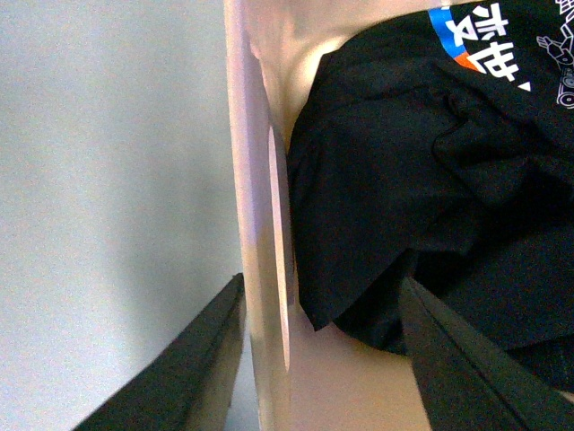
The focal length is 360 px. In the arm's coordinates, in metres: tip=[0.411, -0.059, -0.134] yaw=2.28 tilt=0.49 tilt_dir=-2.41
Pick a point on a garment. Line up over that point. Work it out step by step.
Garment: at (431, 156)
Going straight down, the gripper lands at: (302, 244)
Offset right in the image ~ 0.083 m
Offset up in the image ~ 0.057 m
Image right, in the arm's axes = (cos(yaw), sin(yaw)) = (cos(2.28), sin(2.28)) = (-0.651, 0.759)
Image up, in the arm's axes = (-sin(yaw), cos(yaw)) = (-0.759, -0.651)
Move = offset right * image right + offset up * image up = 0.083 * (-0.651, 0.759) + 0.057 * (-0.759, -0.651) = (-0.097, 0.026) m
Target = tip + move = (0.411, -0.059) + (-0.097, 0.026) = (0.314, -0.033) m
Length of the move = sqrt((-0.097)**2 + 0.026**2) = 0.100 m
Lined up before the move (within 0.02 m)? 0.100 >= 0.02, so no
